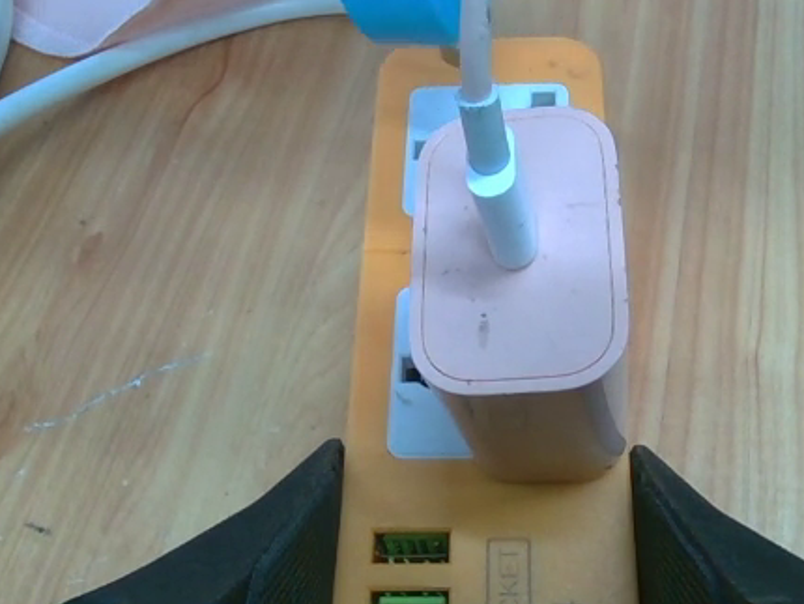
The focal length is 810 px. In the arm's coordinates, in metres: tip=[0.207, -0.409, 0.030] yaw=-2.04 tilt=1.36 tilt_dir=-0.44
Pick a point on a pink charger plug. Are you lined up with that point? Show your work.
Pink charger plug: pixel (520, 330)
Spot straight below the gripper: (494, 456)
Gap right in the picture ≈ 0.010 m
Gap up in the picture ≈ -0.005 m, after correcting for the viewing angle (in raw pixels, the point is above the landing spot)
Picture right, in the arm's axes = (cos(yaw), sin(yaw)) = (cos(-2.04), sin(-2.04)) = (-0.452, -0.892)
Picture up, in the arm's axes = (-sin(yaw), cos(yaw)) = (0.892, -0.452)
Move = gap right * picture right + gap up * picture up = 0.010 * (-0.452, -0.892) + (-0.005) * (0.892, -0.452) = (-0.009, -0.007) m
Target = tip + move = (0.207, -0.409) + (-0.009, -0.007) = (0.198, -0.416) m
Length of the move = sqrt((-0.009)^2 + (-0.007)^2) = 0.011 m
Lined up (within 0.02 m)? 0.011 < 0.02, so yes
